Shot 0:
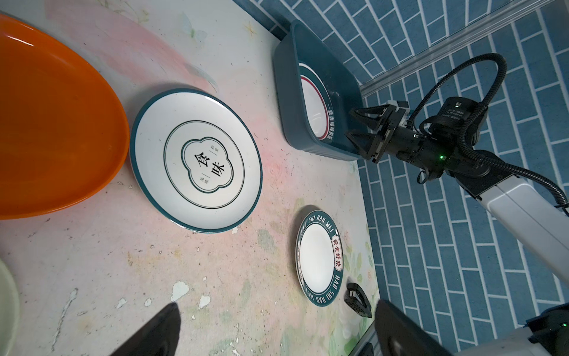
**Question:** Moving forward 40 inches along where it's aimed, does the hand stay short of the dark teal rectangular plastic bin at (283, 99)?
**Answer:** No.

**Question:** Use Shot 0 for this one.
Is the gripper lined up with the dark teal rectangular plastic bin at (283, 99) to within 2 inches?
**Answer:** No.

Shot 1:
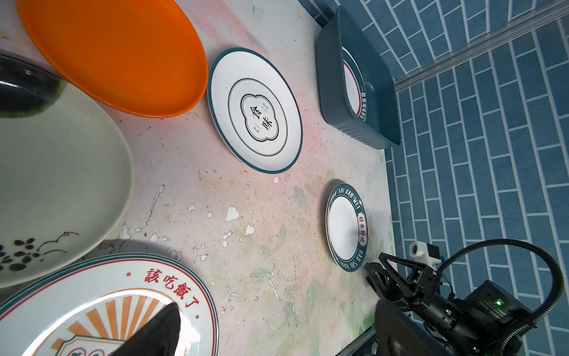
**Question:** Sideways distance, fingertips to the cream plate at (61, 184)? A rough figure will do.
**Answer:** Left by 7 inches.

